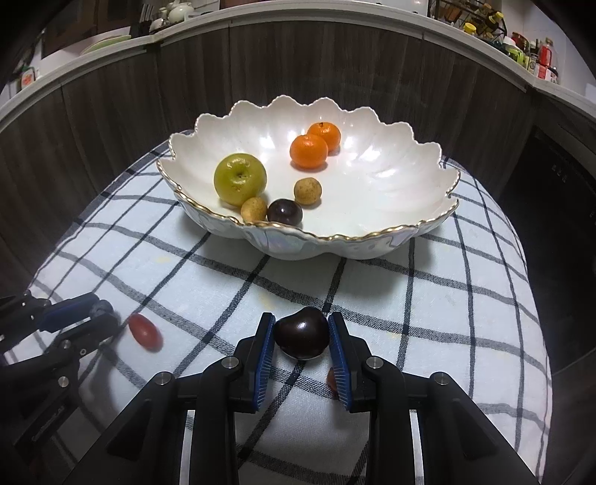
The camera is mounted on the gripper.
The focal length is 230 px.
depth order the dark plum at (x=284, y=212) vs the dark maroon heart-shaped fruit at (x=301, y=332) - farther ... The dark plum
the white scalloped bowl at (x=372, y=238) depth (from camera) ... 111 mm
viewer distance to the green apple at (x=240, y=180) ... 174 mm
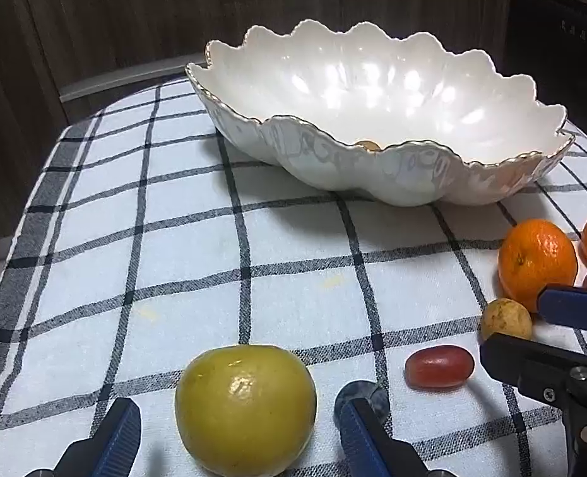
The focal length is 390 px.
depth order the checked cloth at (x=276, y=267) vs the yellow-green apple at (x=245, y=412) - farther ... The checked cloth
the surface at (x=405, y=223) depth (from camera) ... 225 mm
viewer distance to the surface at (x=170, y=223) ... 221 mm
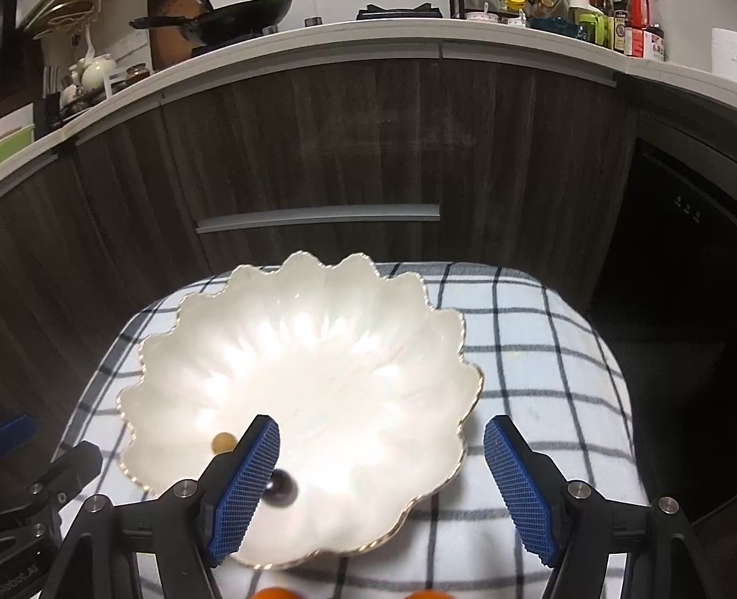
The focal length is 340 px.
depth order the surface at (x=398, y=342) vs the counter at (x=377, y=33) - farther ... The counter at (x=377, y=33)
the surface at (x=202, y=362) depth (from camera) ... 297 mm
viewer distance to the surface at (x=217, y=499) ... 68 mm
